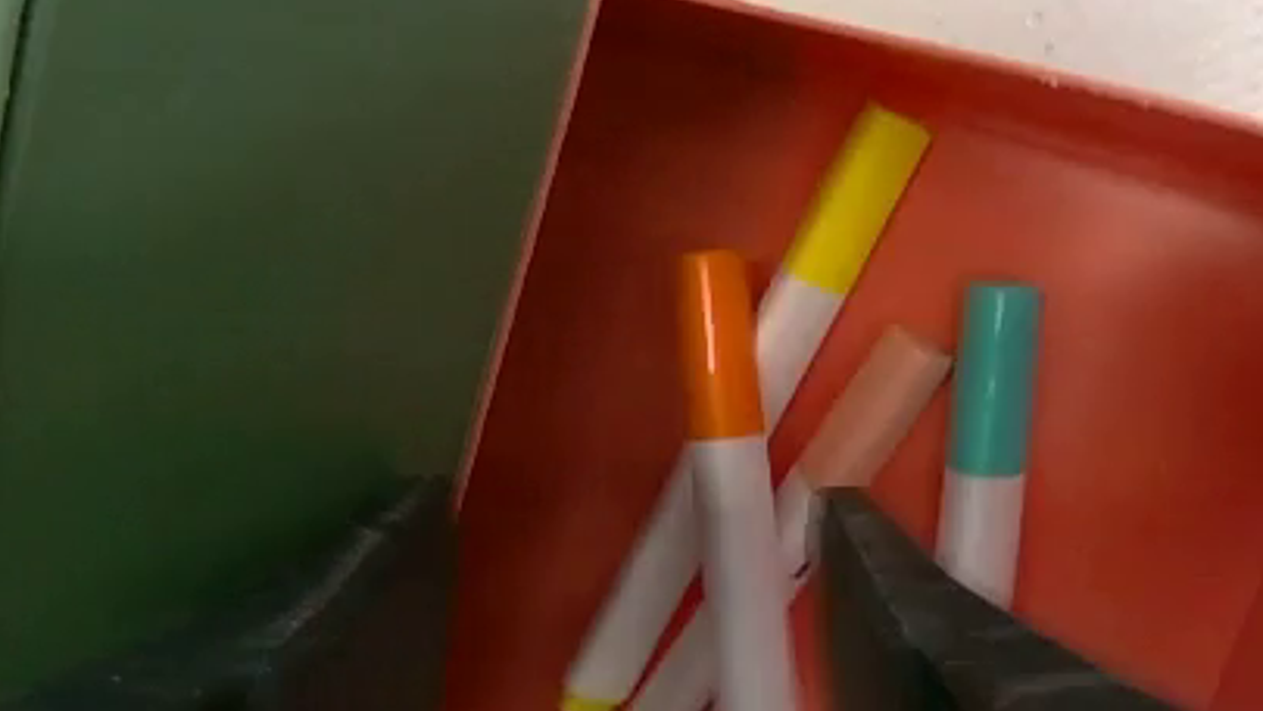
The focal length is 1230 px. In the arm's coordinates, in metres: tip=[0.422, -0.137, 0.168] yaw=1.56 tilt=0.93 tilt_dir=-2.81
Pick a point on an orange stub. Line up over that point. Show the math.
Orange stub: pixel (718, 353)
Spot straight below the gripper: (787, 467)
Error right in the image ≈ -0.009 m
Error up in the image ≈ 0.019 m
Image right, in the arm's axes = (cos(yaw), sin(yaw)) = (cos(1.56), sin(1.56)) = (0.011, 1.000)
Image up, in the arm's axes = (-sin(yaw), cos(yaw)) = (-1.000, 0.011)
Move = error right * image right + error up * image up = -0.009 * (0.011, 1.000) + 0.019 * (-1.000, 0.011) = (-0.019, -0.009) m
Target = tip + move = (0.422, -0.137) + (-0.019, -0.009) = (0.403, -0.146) m
Length of the move = sqrt((-0.019)^2 + (-0.009)^2) = 0.021 m
Lined up before the move (within 0.02 m)? 0.021 >= 0.02, so no
